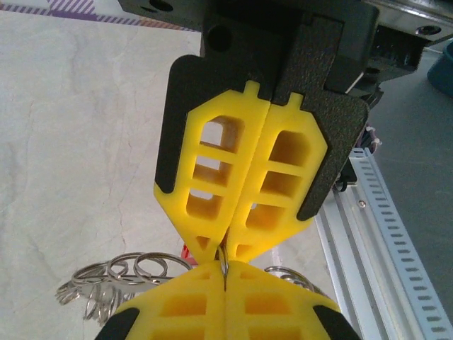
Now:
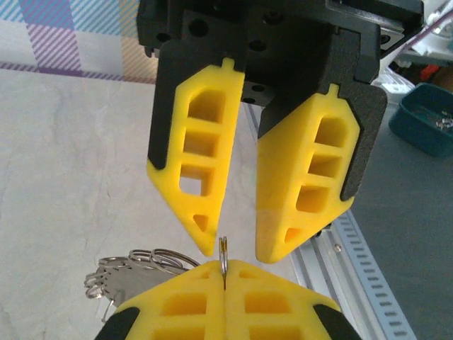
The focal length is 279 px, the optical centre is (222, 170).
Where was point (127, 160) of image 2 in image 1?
[146, 110]
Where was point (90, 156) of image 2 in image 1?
[109, 105]
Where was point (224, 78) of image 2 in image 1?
moved
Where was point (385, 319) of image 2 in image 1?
[405, 274]
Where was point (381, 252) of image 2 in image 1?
[407, 209]
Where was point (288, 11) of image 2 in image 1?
moved
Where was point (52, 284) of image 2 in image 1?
[80, 228]
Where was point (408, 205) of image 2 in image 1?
[440, 162]
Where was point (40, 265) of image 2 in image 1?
[68, 210]
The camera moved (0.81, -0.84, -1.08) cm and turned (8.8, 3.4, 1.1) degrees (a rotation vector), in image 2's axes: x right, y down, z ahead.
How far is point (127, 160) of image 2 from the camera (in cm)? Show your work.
In image 1: (146, 110)
Lens distortion: small
With the camera's turn undone = (146, 110) rotated by (-8.8, -3.4, -1.1) degrees = (129, 155)
Parallax in y = 155 - 160 = -5 px, too small to triangulate
Estimated depth ≈ 43.9 cm
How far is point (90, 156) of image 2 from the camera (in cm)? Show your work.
In image 1: (109, 105)
Lens distortion: small
With the camera's turn undone = (109, 105) rotated by (-8.8, -3.4, -1.1) degrees = (91, 150)
Parallax in y = 150 - 156 = -6 px, too small to triangulate
Estimated depth ≈ 43.0 cm
